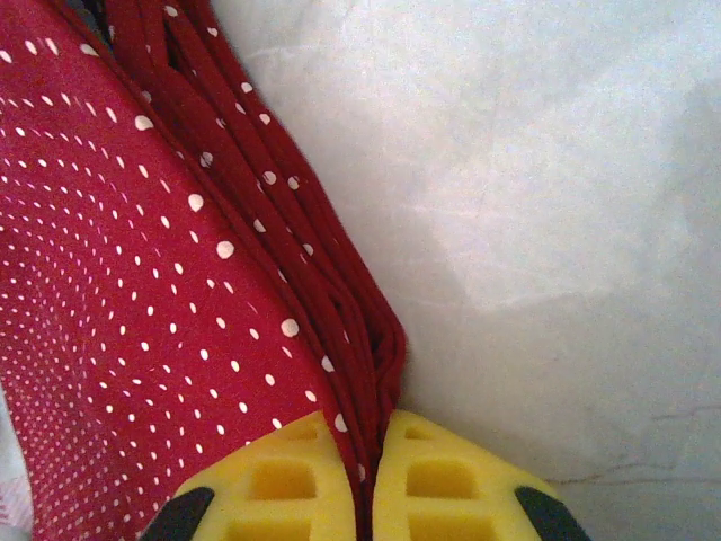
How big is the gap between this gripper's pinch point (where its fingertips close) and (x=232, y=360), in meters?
0.039

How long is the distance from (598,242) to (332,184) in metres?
0.055

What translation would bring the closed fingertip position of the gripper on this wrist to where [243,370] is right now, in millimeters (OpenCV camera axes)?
(-29, -11, 17)

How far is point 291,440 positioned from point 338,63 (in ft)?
0.245

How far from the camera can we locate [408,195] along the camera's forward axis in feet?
0.284

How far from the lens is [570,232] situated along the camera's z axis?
2.70 inches

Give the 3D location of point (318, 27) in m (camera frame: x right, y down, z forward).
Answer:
(-0.008, -0.052, 0.093)

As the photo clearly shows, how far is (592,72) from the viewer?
0.206 feet

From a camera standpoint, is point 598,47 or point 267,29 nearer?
point 598,47

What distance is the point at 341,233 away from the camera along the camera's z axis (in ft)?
0.319

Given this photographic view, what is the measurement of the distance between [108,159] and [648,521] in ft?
0.434

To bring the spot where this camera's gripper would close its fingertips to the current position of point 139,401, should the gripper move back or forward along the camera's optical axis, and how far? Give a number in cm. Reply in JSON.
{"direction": "forward", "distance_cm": 6.0}

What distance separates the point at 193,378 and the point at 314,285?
0.199 feet

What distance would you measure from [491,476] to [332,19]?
9.0 centimetres

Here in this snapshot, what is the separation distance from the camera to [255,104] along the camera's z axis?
102mm

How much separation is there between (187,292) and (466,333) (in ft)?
0.233

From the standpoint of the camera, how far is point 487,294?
8.0cm

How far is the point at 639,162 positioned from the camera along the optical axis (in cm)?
6.1

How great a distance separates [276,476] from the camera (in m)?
0.071

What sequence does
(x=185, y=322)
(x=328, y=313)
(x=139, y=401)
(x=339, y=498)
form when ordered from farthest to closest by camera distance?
(x=139, y=401)
(x=185, y=322)
(x=328, y=313)
(x=339, y=498)

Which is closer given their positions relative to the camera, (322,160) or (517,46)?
(517,46)

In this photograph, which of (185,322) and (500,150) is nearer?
(500,150)

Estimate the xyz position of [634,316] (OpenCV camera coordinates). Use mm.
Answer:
(41, 6, 65)

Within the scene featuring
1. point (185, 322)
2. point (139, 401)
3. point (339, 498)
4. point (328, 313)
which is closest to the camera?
point (339, 498)

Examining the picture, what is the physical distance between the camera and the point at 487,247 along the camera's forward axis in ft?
0.256

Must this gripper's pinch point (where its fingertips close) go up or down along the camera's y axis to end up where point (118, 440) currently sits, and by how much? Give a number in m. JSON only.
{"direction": "down", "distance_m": 0.030}

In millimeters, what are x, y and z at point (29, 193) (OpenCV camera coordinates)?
(-116, -28, 156)
